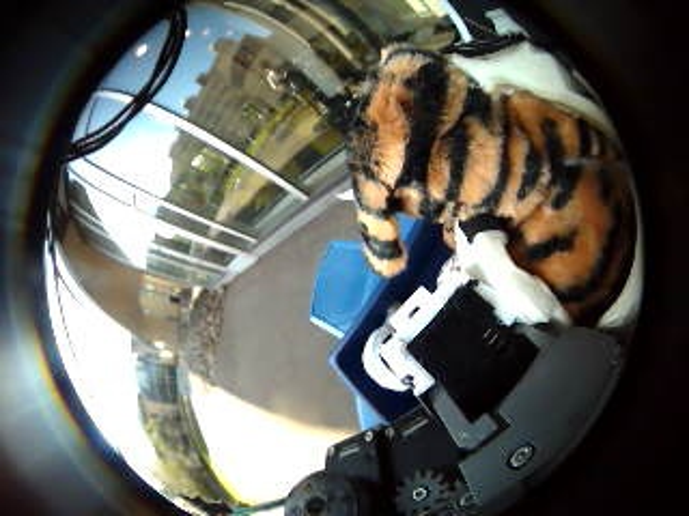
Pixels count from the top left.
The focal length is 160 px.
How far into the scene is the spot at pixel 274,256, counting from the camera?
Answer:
Maybe 223.6 centimeters.
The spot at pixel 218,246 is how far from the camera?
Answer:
About 213.7 centimeters from the camera.
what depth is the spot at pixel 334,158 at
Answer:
140.8 centimeters from the camera.
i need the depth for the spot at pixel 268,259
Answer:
The depth is 234.4 centimeters.
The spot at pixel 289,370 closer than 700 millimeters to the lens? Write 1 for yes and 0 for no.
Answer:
0
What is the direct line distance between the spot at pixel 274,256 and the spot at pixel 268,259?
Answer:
They're about 19.3 centimeters apart.
